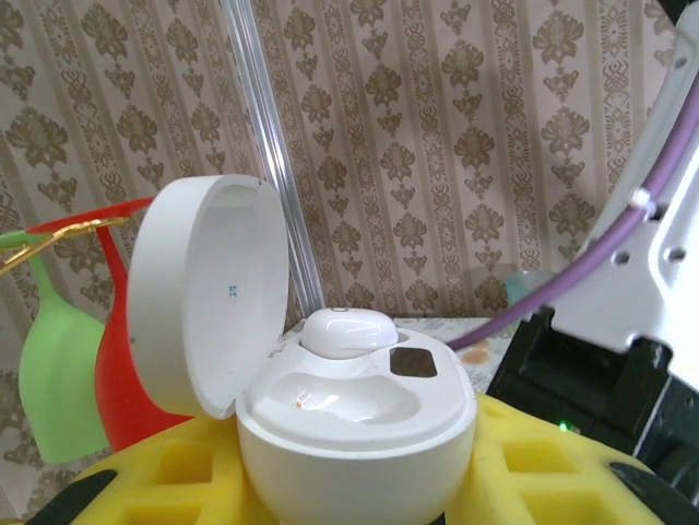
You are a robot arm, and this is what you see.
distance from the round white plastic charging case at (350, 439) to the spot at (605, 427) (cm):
13.8
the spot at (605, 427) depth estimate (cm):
15.1
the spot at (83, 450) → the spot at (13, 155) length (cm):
37.1
